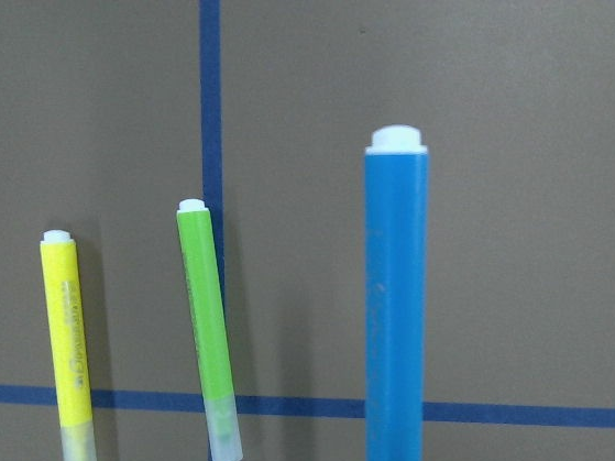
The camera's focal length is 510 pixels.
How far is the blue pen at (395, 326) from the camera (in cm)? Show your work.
True span ≈ 1.3 cm
Opposite edges: (366, 326), (423, 326)
Span in pixels = 423 - 366 = 57 px
Distance from the camera = focal length * true span / span in pixels = 510 * 1.3 / 57 = 11.6 cm
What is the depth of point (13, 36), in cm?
25.3
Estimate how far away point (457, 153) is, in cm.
24.8
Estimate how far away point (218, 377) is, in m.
0.25
